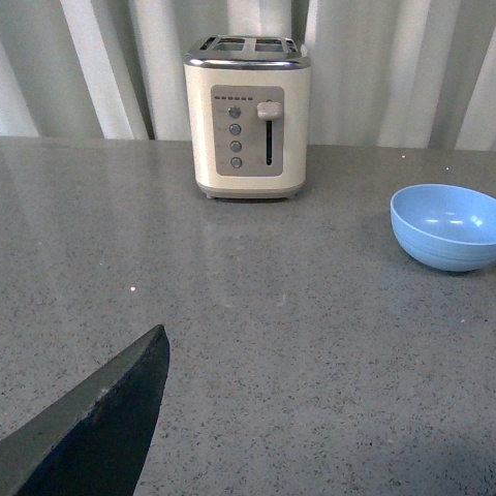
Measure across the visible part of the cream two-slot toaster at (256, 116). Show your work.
True span ~ 14.0 cm
Endpoints: (190, 116), (307, 116)
Span in pixels = 307 - 190 = 117 px
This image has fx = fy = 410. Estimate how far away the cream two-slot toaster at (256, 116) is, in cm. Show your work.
Depth = focal length * true span / span in pixels = 410 * 14.0 / 117 = 49.1 cm
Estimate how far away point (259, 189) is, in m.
0.54
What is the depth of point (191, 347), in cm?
33.5
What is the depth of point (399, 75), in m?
0.71
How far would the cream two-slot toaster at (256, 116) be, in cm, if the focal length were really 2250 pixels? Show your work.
Depth = focal length * true span / span in pixels = 2250 * 14.0 / 117 = 269.2 cm
